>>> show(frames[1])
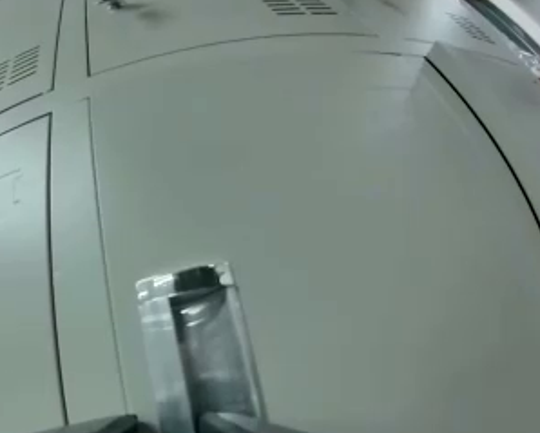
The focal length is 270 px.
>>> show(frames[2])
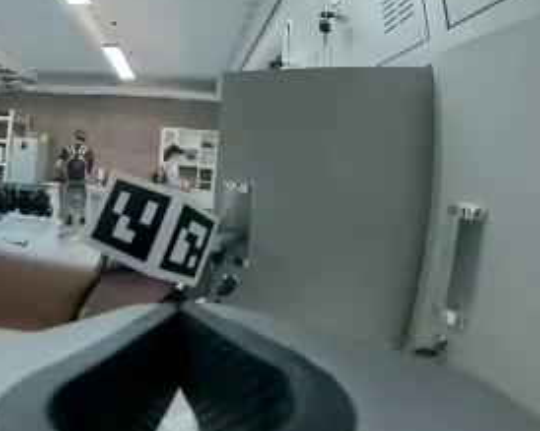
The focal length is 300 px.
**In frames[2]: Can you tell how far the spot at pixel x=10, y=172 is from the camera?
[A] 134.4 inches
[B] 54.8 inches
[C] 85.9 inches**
A

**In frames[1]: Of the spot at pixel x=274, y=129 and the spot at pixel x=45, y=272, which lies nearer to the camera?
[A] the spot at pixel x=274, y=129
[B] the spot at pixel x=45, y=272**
B

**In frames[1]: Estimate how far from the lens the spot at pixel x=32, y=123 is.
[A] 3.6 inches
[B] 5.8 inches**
B

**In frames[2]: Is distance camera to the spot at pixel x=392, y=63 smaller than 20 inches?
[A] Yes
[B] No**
A

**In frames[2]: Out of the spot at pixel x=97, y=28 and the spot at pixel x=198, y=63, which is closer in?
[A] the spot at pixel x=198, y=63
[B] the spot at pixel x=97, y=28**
B

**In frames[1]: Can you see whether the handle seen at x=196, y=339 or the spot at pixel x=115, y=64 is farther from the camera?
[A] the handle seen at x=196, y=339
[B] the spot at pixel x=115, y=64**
B

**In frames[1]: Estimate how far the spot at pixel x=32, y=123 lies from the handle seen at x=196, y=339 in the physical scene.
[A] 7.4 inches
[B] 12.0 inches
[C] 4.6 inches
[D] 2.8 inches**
A

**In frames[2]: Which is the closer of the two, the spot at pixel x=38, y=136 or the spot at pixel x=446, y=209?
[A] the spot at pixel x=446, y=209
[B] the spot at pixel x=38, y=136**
A

